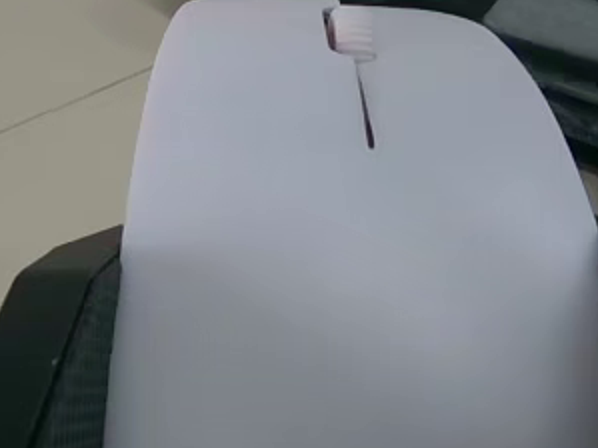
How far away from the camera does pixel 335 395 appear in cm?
7.5

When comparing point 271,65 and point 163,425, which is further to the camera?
point 271,65

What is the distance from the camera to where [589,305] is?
0.272 feet

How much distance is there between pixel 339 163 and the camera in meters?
0.093

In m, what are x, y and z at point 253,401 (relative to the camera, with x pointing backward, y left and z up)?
(-0.075, 0.004, -0.016)

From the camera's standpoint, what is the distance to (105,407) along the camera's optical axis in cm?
7.5

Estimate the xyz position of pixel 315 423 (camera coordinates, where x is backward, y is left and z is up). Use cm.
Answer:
(-7.4, -0.1, -1.8)

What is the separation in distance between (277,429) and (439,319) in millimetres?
19

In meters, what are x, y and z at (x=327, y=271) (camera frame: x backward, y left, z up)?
(-0.081, -0.003, -0.005)

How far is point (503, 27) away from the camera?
28.9cm

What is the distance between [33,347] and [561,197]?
0.198ft

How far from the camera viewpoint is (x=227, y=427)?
7.3 cm

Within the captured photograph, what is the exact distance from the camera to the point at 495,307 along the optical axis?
0.081 metres

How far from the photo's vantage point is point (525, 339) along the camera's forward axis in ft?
0.259

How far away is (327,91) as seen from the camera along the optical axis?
0.339 ft

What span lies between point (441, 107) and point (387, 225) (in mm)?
25

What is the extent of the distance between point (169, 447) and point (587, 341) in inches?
1.67

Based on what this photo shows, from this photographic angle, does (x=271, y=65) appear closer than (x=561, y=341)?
No

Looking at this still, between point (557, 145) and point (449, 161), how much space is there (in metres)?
0.016
